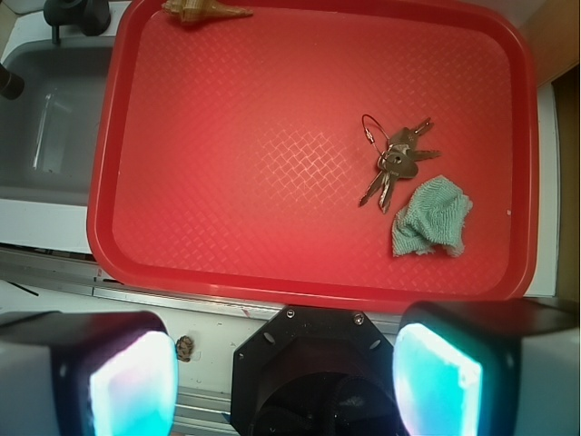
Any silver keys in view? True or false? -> true
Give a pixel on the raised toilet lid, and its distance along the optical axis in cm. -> I don't see the raised toilet lid anywhere in the frame.
